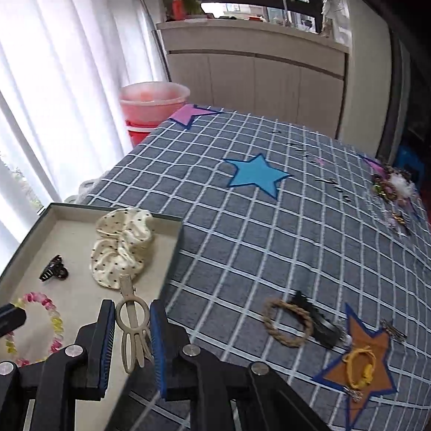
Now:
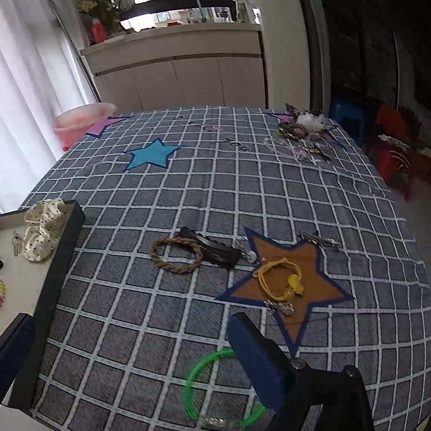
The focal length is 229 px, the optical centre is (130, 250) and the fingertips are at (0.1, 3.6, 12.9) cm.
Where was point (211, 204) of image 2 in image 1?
[321, 266]
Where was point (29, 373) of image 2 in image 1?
[106, 424]
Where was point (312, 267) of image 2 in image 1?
[381, 357]
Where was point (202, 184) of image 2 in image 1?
[313, 236]
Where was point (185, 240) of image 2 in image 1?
[301, 311]
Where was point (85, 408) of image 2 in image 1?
out of view
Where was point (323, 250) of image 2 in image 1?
[393, 342]
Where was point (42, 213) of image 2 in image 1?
[122, 225]
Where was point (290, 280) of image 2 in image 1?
[366, 370]
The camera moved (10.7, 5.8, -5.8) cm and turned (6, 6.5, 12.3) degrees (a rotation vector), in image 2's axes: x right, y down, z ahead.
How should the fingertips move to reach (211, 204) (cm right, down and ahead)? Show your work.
In image 1: (321, 266)
Lens distortion: too large to triangulate
Depth by eye ~ 29.6 cm
Right of the camera ~ 11.1 cm
Down from the camera ~ -6.3 cm
From the fingertips = (right, down, depth) - fingertips = (11.1, -6.3, 29.6) - (0.1, 3.6, 12.9) = (11.0, -9.9, 16.7) cm
If I closed now, would that point be between the fingertips? no
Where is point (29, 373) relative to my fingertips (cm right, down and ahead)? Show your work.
In image 1: (106, 424)
Lens distortion: too large to triangulate
Depth by eye ~ 19.9 cm
Right of the camera ~ -10.7 cm
Down from the camera ~ 13.0 cm
From the fingertips = (right, down, depth) - fingertips = (-10.7, 13.0, 19.9) - (0.1, 3.6, 12.9) = (-10.8, 9.4, 7.0) cm
If I closed now, would that point be between the fingertips? no
